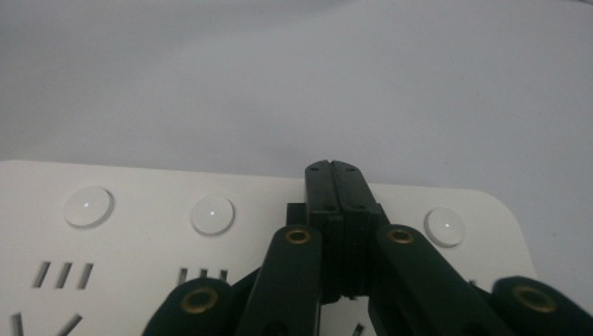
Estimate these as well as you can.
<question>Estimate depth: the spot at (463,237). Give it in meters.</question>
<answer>About 0.111 m</answer>
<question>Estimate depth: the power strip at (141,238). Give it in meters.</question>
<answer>About 0.102 m</answer>
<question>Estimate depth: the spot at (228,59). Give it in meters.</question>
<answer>About 0.184 m</answer>
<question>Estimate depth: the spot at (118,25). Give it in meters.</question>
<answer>About 0.191 m</answer>
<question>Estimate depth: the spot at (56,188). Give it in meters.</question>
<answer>About 0.108 m</answer>
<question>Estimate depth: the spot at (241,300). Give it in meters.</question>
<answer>About 0.061 m</answer>
